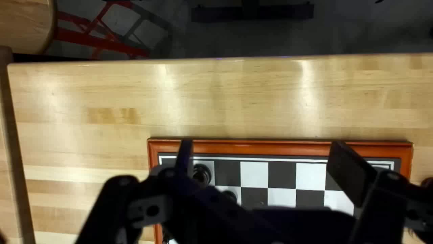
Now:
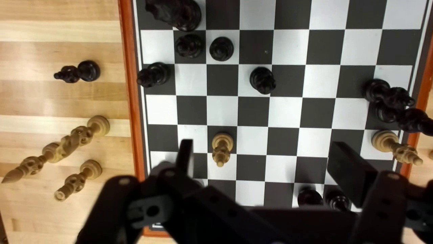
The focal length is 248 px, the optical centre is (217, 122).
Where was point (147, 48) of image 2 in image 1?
hidden
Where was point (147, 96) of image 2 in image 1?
hidden
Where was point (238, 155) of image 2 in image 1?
out of view
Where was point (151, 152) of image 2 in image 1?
out of view
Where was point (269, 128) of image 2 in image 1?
out of view
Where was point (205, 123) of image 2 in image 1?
out of view
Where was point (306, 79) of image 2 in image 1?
hidden
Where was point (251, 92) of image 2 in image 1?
hidden
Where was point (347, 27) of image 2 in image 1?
[327, 189]
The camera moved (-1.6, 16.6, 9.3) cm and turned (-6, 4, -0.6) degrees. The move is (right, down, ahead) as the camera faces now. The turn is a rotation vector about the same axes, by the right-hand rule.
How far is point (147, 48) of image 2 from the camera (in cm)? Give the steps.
Same point in image 1: hidden, so can't triangulate
Depth ~ 30.5 cm
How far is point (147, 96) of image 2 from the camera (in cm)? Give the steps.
Same point in image 1: hidden, so can't triangulate
Depth ~ 32.3 cm
